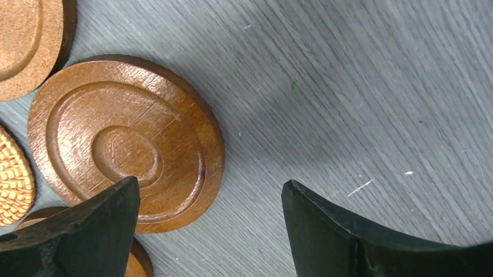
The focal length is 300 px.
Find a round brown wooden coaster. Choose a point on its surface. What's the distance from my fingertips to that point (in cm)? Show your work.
Where the fingertips would meet: at (209, 185), depth ≈ 14.9 cm
Round brown wooden coaster: at (121, 123), depth ≈ 15.3 cm
Ahead = object depth − fingertip depth = 15.3 − 14.9 = 0.4 cm
Right of the fingertips ≈ -4.6 cm
Down from the fingertips ≈ -3.1 cm
Straight-line distance = √(ahead² + right² + down²) = √(0.4² + (-4.6)² + (-3.1)²) = 5.6 cm
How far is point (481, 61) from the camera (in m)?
0.125
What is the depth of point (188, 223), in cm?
18.2
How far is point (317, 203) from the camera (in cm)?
10.6
